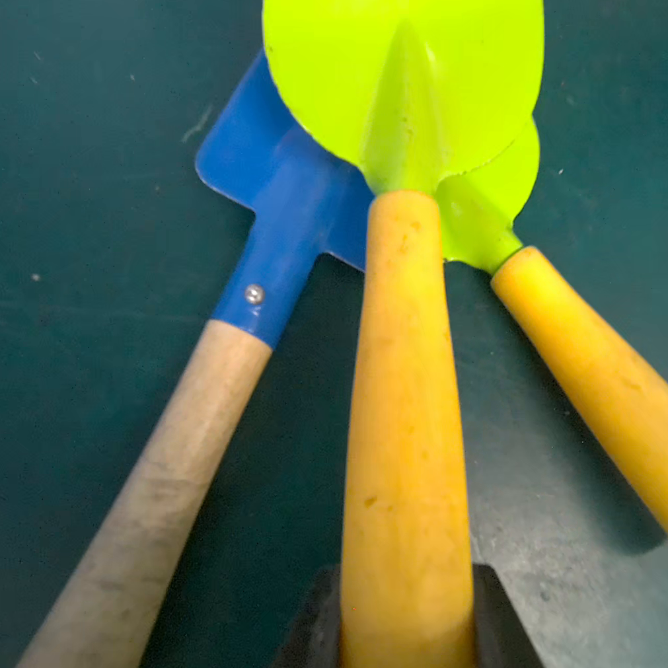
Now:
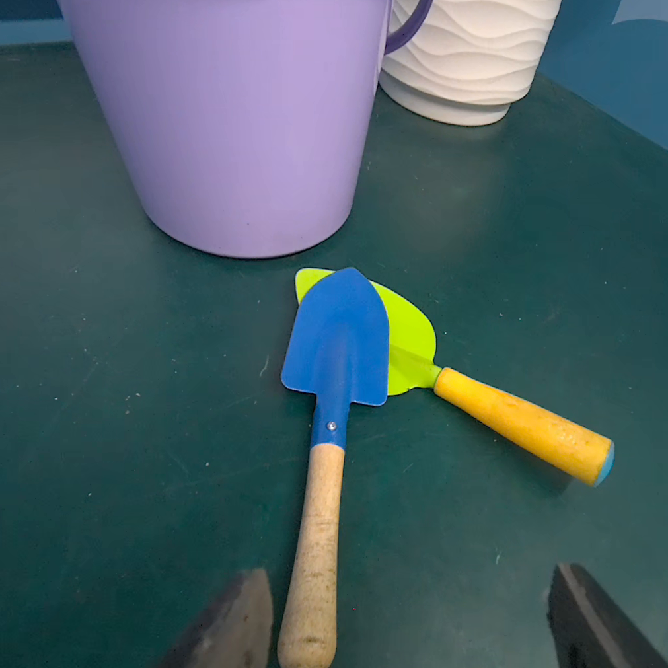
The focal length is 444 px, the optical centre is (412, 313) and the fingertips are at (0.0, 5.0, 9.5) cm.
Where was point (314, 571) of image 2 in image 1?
[107, 577]
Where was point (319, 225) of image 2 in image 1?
out of view
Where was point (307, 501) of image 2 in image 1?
[158, 428]
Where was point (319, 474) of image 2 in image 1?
[194, 384]
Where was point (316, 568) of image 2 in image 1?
[115, 572]
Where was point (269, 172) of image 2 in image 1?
out of view
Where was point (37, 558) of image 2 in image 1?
out of view
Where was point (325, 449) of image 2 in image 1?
[225, 337]
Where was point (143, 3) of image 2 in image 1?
out of view
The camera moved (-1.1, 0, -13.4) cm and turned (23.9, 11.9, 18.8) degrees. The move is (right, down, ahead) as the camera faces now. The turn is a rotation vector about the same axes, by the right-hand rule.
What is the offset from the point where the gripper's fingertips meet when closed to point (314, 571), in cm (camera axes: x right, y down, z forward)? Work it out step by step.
Match in image 1: (107, 577)
Lens distortion: small
With the camera's turn undone = (107, 577) rotated by (-23.9, -11.9, -18.8) degrees = (-84, 1316)
Parallax in y = 1316 − 571 = 745 px
Pixels from centre = 1316 − 313 = 1003 px
Depth = (focal length × move down − pixels from centre × move ahead) / parallax = (444 × 0 − 1003 × (-13.4)) / 745 = (0 − (-13440.2)) / 745 = 13440.2 / 745 = 18.0 cm
Right of the camera ≈ -4.0 cm
Down from the camera ≈ 9.8 cm
Offset = (right, down, depth) − fingertips = (-4.0, 9.8, 18.0) − (0.0, 5.0, 9.5) = (-4.0, 4.8, 8.5) cm
Between the fingers? no
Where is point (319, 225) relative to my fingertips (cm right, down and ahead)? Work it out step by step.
Match in image 1: out of view, so can't triangulate
Depth by eye ≈ 30.4 cm
Right of the camera ≈ -6.4 cm
Down from the camera ≈ -5.6 cm
Offset = (right, down, depth) − fingertips = (-6.4, -5.6, 30.4) − (0.0, 5.0, 9.5) = (-6.4, -10.6, 20.9) cm
Between the fingers? no
